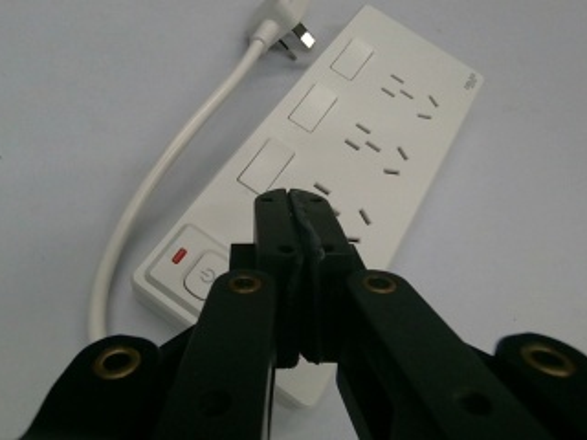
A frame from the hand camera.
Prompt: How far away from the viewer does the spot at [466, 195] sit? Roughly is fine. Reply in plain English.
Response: Relative to the camera, the spot at [466, 195] sits at a depth of 0.24 meters.

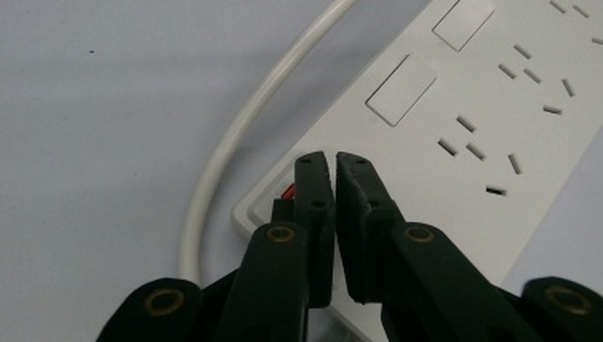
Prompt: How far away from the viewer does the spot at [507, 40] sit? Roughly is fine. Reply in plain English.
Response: Relative to the camera, the spot at [507, 40] sits at a depth of 0.14 meters.

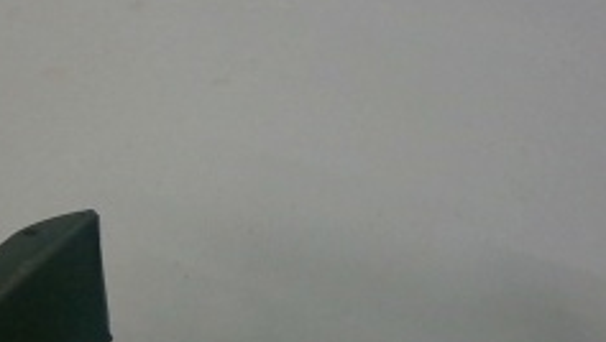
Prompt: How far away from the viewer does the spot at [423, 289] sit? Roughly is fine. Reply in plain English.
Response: Relative to the camera, the spot at [423, 289] sits at a depth of 0.14 meters.

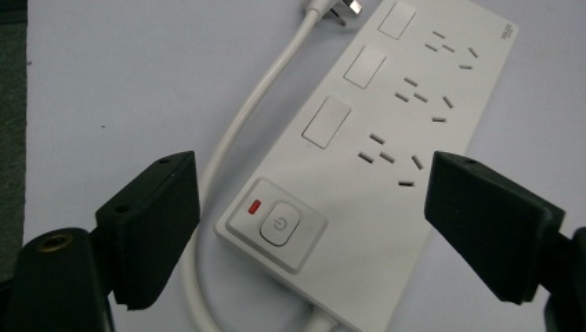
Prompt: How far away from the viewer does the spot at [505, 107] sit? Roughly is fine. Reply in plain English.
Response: Relative to the camera, the spot at [505, 107] sits at a depth of 0.20 meters.

